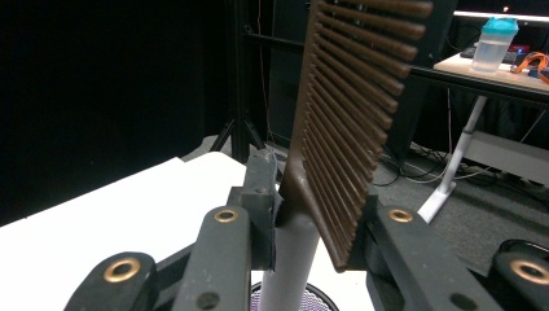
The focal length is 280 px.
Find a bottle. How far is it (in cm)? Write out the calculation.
Location: (493, 42)
Edge pixels: (481, 37), (506, 51)
Size in pixels = √((506 - 481)² + (51 - 37)²) = 29 px
Physical size ≈ 8.4 cm
Distance = focal length · physical size / size in pixels = 280 · 8.4 / 29 = 81.1 cm
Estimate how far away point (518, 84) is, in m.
0.771
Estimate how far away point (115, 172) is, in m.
1.140
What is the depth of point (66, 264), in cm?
34.1
